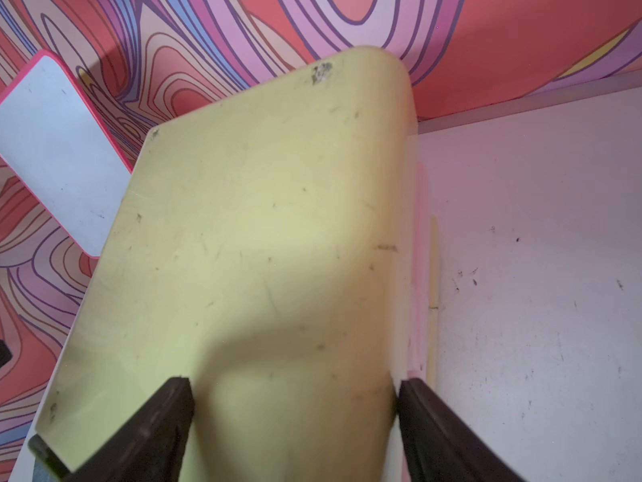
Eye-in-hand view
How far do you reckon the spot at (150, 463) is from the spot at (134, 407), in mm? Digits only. 73
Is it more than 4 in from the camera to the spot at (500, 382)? yes
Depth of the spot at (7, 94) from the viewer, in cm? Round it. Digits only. 33
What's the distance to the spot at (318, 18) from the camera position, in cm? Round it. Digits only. 30
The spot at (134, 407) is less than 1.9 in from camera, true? no
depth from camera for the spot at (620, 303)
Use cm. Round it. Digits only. 23
